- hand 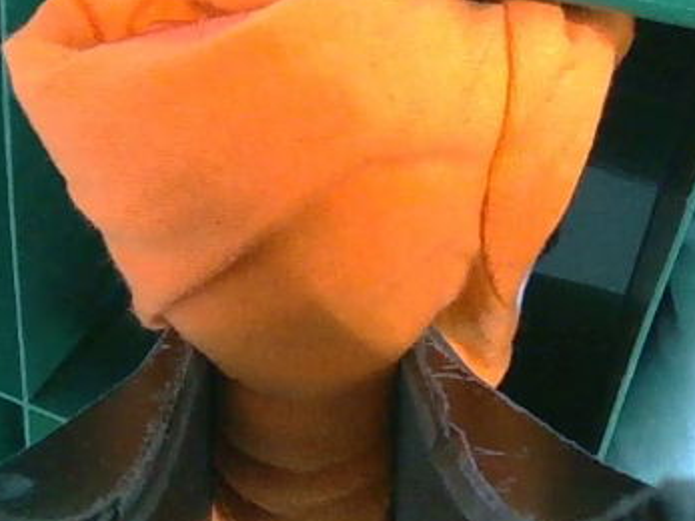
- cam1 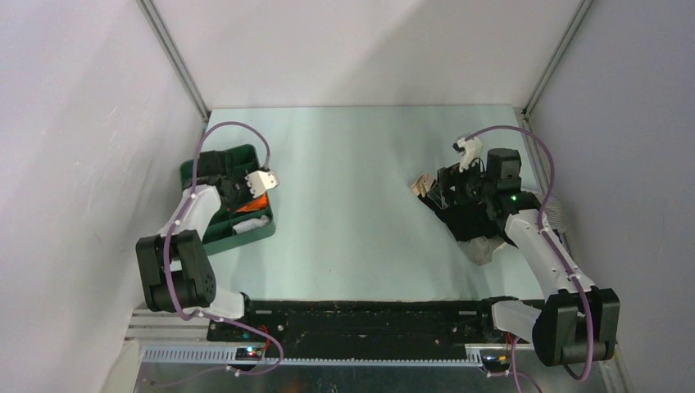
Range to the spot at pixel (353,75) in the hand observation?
4.0 in
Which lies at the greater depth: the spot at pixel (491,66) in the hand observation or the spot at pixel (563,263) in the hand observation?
the spot at pixel (563,263) in the hand observation
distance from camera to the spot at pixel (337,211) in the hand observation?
4.3 in
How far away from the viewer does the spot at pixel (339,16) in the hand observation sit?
4.0 in
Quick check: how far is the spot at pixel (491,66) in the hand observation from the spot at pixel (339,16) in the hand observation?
0.9 in
